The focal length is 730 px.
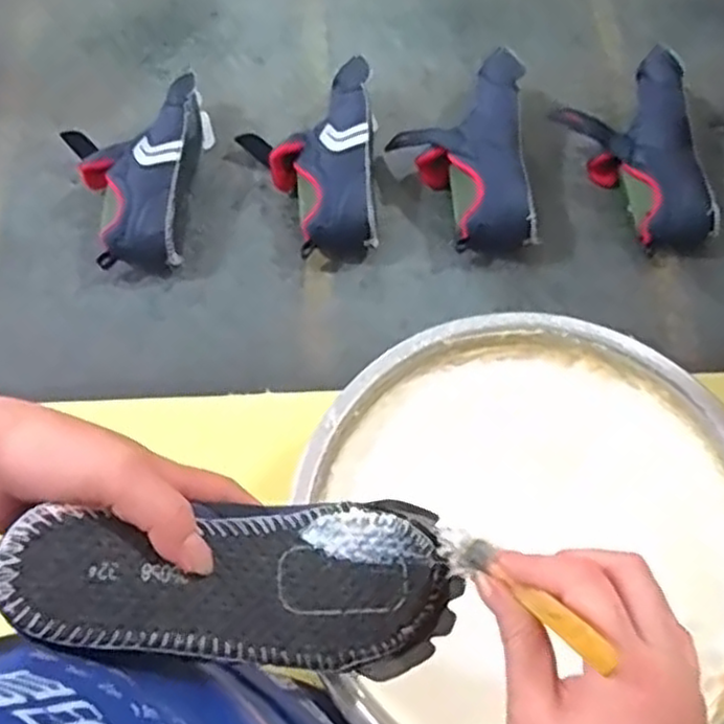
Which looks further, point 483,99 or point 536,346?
point 483,99

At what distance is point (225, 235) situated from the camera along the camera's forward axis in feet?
2.526

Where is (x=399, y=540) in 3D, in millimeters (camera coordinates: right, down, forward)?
(19, 93, 383)

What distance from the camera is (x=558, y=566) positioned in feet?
1.014

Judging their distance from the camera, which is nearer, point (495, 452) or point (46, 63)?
point (495, 452)

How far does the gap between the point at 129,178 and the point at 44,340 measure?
0.598 feet

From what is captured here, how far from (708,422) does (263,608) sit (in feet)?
1.242

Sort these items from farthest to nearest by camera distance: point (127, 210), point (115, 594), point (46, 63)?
point (46, 63)
point (127, 210)
point (115, 594)

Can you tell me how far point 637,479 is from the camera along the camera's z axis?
568 millimetres

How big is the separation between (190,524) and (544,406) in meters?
0.349

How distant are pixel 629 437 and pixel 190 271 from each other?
0.448 m

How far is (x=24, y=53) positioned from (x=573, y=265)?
67.6 cm

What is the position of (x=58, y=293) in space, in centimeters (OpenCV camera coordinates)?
(-31.0, -7.0, 74.8)

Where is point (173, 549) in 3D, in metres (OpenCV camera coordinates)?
(-0.082, 0.082, 0.321)

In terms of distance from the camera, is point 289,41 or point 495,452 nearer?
point 495,452

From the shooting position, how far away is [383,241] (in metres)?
0.767

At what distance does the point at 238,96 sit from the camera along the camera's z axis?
0.845m

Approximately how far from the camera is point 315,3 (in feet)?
2.995

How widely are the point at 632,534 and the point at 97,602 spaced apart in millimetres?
406

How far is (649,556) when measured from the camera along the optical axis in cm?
55.0

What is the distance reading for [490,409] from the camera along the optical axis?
59.3 cm

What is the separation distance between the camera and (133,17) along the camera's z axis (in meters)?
0.888

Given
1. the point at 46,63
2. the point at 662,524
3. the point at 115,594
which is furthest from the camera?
the point at 46,63
